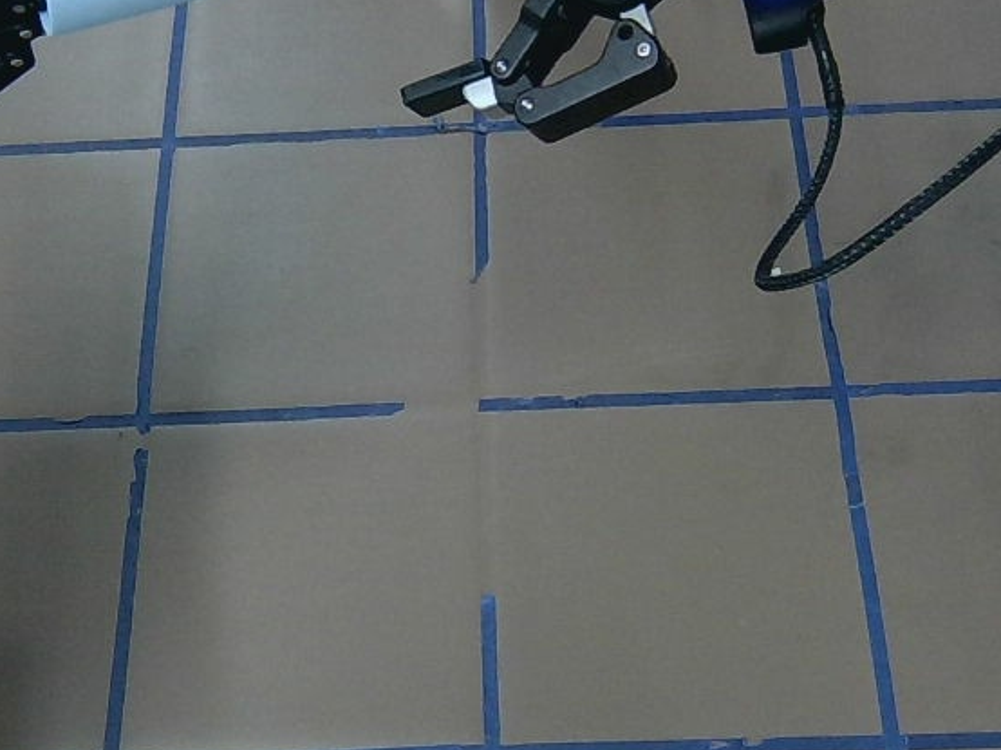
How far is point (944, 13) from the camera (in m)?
0.997
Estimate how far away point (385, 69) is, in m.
1.012
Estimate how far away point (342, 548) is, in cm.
84.6
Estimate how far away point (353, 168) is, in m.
0.979
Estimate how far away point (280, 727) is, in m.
0.800
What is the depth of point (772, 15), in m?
0.522
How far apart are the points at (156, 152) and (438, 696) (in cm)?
48.4
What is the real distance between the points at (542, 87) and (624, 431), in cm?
42.2
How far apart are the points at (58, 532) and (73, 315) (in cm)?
17.2
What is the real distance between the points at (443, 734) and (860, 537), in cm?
30.2
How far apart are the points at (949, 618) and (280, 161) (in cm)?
58.5
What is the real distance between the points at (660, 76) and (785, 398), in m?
0.439
